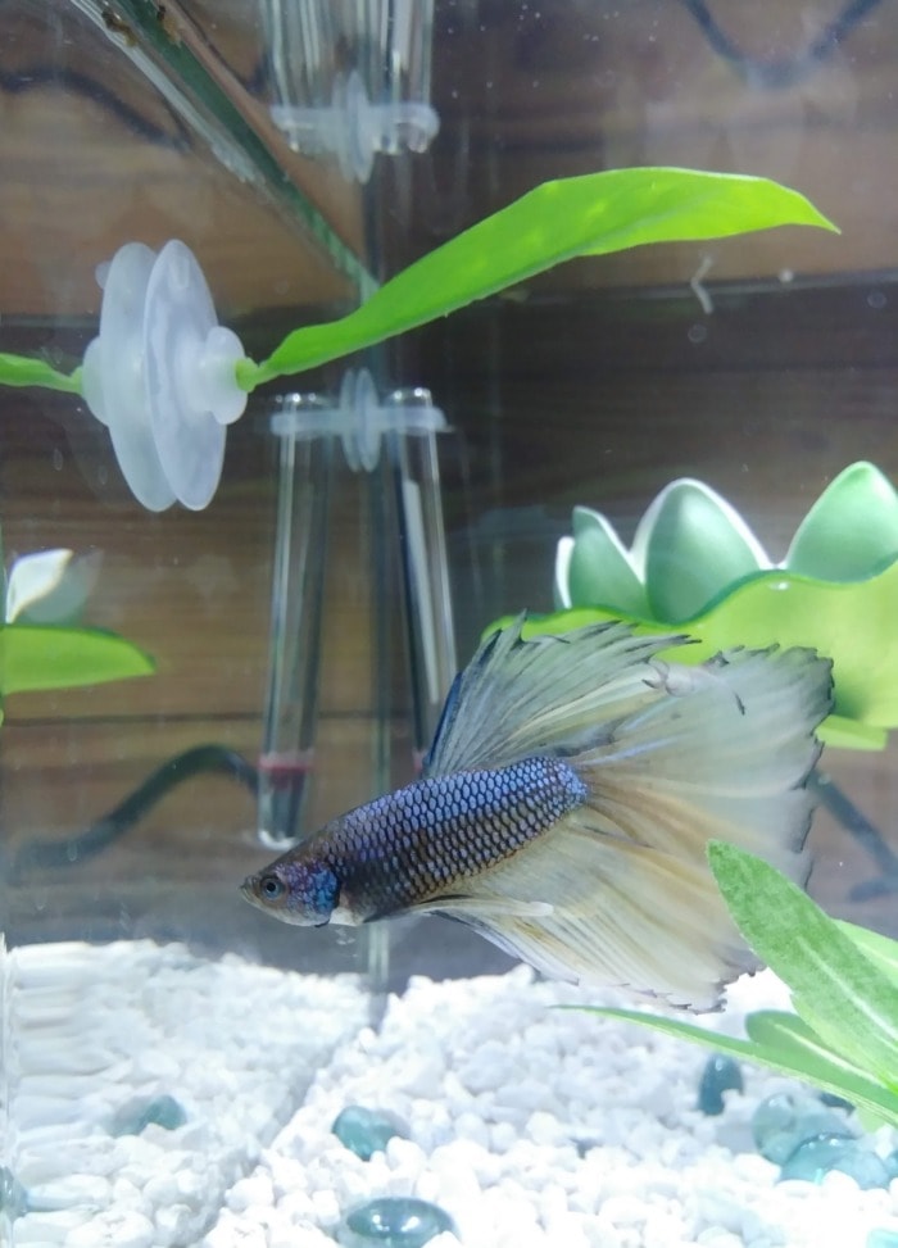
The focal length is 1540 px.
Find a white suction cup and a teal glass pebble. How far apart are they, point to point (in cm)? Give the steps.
White suction cup: at (164, 376), depth ≈ 18.6 cm
Teal glass pebble: at (394, 1224), depth ≈ 19.1 cm
Difference across the image ≈ 10.8 cm
Depth difference = 19.1 - 18.6 = 0.5 cm
Straight-line distance = √(difference across the image² + depth difference²) = √(10.8² + 0.5²) = 10.8 cm
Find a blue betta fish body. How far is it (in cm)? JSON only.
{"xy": [581, 807], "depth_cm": 17.0}
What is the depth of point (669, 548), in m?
0.239
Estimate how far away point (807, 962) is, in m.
0.159
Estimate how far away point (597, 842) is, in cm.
17.3
